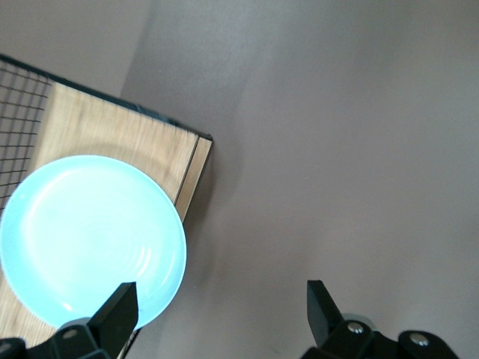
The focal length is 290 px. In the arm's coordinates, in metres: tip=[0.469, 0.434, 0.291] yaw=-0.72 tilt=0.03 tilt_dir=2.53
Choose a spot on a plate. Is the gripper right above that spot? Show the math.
Plate: at (88, 224)
Spot straight below the gripper: (238, 195)
Offset right in the picture ≈ -0.149 m
Offset up in the picture ≈ 0.000 m
Picture right, in the arm's axes = (cos(yaw), sin(yaw)) = (cos(-0.72), sin(-0.72)) = (0.752, -0.659)
Picture up, in the arm's axes = (-sin(yaw), cos(yaw)) = (0.659, 0.752)
Move = offset right · picture right + offset up · picture up = -0.149 · (0.752, -0.659) + 0.000 · (0.659, 0.752) = (-0.112, 0.098) m
Goal = tip + move = (0.469, 0.434) + (-0.112, 0.098) = (0.357, 0.532) m
Distance to move = √((-0.112)² + 0.098²) = 0.149 m
Lined up (within 0.02 m)? 0.149 ≥ 0.02, so no
